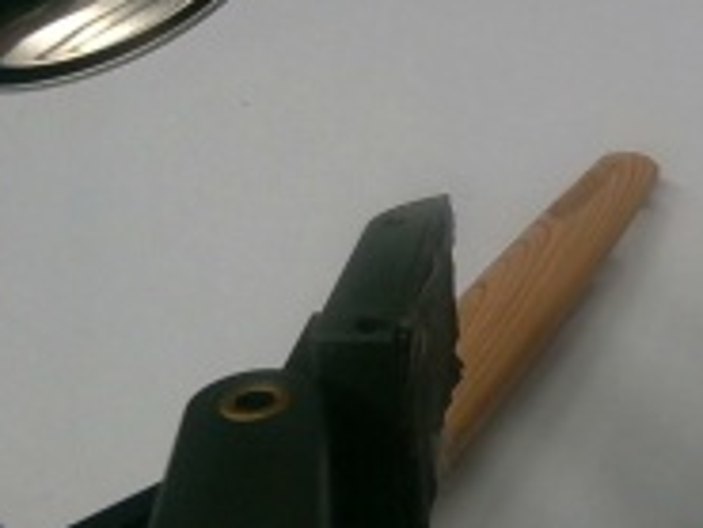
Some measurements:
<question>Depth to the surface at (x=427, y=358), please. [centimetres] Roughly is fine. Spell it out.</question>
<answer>eight centimetres</answer>
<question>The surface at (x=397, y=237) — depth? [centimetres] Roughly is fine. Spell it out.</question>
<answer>ten centimetres</answer>
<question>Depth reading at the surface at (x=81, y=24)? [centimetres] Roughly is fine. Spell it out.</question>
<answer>thirty-one centimetres</answer>
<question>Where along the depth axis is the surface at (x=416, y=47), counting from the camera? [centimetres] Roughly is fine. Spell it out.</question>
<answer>twenty-five centimetres</answer>
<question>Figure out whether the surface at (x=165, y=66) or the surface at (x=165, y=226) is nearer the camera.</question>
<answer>the surface at (x=165, y=226)</answer>
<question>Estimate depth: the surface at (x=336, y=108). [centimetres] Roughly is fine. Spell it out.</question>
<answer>twenty-five centimetres</answer>
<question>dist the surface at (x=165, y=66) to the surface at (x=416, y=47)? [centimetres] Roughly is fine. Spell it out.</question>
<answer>nine centimetres</answer>
